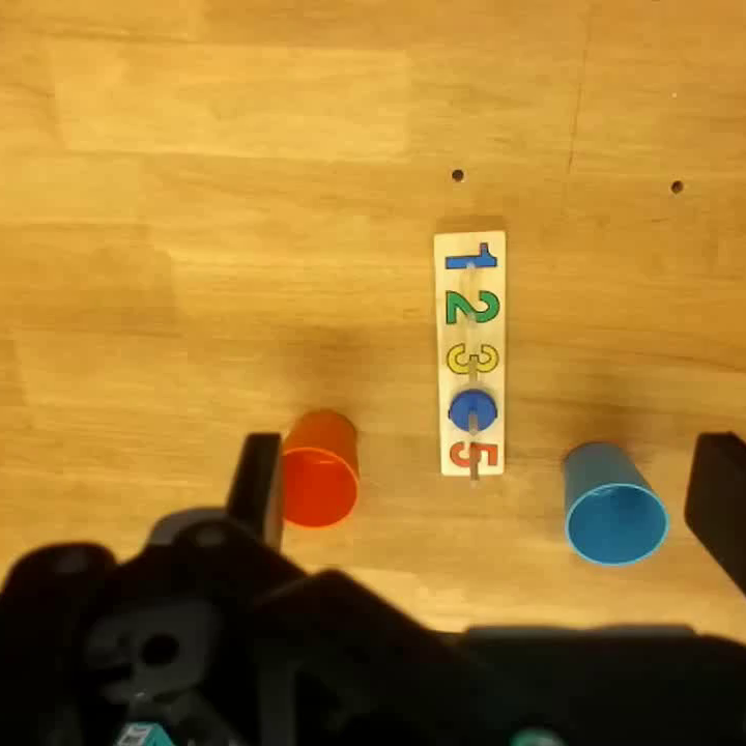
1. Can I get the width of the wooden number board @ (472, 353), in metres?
0.058
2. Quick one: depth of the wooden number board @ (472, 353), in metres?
0.620
